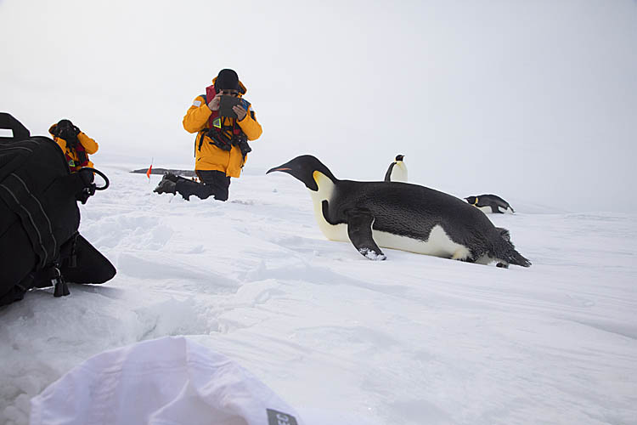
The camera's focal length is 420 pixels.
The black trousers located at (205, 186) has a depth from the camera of 13.8 ft.
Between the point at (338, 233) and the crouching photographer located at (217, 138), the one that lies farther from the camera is the crouching photographer located at (217, 138).
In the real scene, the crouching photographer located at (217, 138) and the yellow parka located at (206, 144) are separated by 0.4 ft, point to point.
